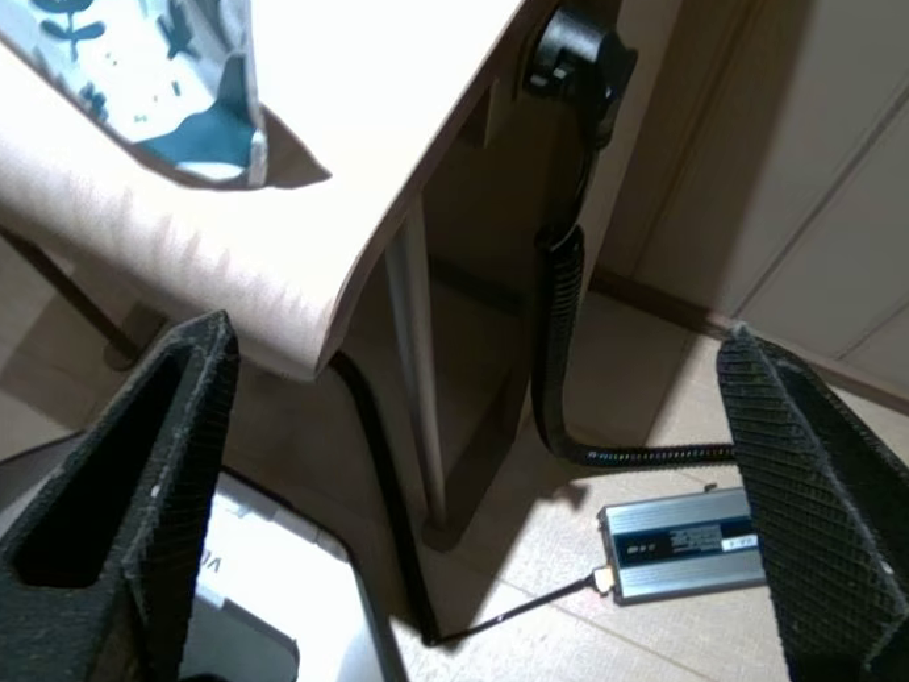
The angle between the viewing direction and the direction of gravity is 19 degrees.
